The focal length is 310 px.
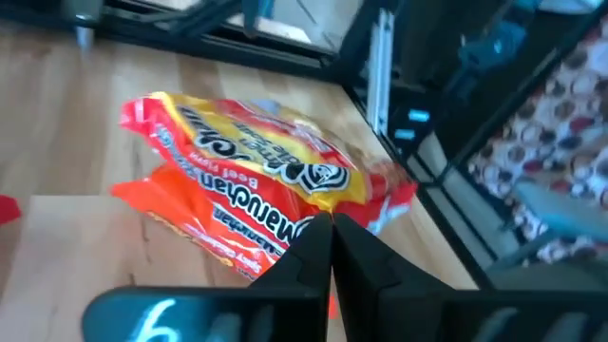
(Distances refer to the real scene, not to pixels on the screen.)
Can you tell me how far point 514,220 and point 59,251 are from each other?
2.140m

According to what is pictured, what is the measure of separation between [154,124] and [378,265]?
0.131m

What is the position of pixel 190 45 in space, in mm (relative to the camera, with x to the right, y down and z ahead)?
(-129, -144, 342)

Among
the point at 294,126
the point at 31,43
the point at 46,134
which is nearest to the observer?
the point at 294,126

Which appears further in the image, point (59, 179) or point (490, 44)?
point (490, 44)

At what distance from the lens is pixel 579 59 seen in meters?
1.545

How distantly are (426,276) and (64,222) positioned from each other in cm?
19.6

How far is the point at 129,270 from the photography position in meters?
0.169

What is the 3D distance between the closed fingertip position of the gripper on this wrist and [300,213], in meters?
0.017

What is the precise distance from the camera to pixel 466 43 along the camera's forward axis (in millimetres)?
516

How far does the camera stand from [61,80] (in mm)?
248

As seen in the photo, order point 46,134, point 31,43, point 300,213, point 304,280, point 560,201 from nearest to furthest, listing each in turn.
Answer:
point 304,280, point 300,213, point 46,134, point 31,43, point 560,201

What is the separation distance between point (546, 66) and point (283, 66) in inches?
76.32

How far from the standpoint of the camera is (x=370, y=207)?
0.137 metres

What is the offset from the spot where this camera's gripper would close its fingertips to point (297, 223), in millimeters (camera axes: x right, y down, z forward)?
(-13, 1, 12)

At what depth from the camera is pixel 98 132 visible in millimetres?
226

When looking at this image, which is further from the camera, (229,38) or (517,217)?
(517,217)

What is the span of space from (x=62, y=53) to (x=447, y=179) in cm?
226.6

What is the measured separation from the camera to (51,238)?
0.540ft

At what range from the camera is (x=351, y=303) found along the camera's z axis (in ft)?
0.259

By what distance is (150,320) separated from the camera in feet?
0.116

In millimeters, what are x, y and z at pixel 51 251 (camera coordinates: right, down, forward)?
(-134, 41, 160)

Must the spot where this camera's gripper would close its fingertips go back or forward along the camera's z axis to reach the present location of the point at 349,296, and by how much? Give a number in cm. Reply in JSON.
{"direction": "back", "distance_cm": 2.9}

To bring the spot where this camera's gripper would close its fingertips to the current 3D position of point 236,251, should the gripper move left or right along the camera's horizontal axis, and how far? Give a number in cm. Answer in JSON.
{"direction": "left", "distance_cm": 4.2}

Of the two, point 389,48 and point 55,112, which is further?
point 389,48

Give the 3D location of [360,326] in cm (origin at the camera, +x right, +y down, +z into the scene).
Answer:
(1.3, 3.6, 7.1)

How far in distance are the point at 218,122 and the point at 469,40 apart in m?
0.517
